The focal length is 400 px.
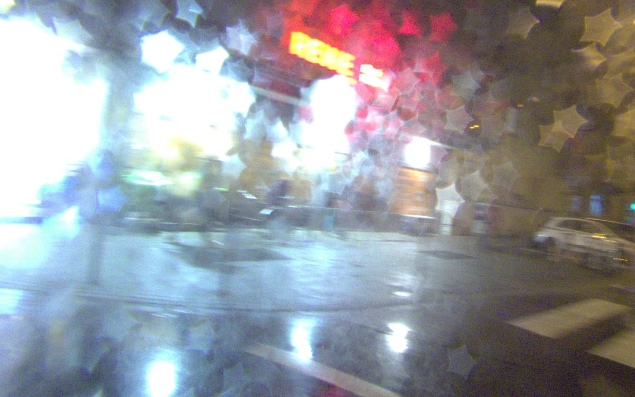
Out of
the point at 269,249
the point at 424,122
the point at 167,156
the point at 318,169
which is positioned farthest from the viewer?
the point at 424,122

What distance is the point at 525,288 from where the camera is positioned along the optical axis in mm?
8117

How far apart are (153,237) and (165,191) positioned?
103 cm

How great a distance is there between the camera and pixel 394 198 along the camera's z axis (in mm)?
14706

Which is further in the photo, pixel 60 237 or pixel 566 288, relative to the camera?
pixel 566 288

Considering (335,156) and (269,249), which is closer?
(269,249)

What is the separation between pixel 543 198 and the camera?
78.6 ft

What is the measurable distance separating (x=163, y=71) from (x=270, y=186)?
3835mm

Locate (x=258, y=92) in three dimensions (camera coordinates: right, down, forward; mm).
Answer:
(-1483, -2587, 10293)

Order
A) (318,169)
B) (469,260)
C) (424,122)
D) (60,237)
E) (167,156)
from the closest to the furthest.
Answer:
1. (60,237)
2. (167,156)
3. (469,260)
4. (318,169)
5. (424,122)

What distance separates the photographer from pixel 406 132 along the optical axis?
1220 centimetres

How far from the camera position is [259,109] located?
422 inches

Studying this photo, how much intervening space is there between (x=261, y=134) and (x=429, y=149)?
7.70m

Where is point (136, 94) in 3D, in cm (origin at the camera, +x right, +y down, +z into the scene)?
(-384, -214, 874)

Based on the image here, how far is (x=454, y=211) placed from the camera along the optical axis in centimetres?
1685

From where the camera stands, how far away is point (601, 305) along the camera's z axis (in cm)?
749

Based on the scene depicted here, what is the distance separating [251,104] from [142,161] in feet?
10.4

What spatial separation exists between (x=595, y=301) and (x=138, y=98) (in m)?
10.2

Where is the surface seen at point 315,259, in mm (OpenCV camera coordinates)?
(-27, 1169, 8126)

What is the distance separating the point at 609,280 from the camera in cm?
1085

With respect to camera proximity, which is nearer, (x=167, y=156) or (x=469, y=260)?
(x=167, y=156)

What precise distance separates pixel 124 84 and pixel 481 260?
9.92 m

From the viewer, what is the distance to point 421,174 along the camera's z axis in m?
15.6
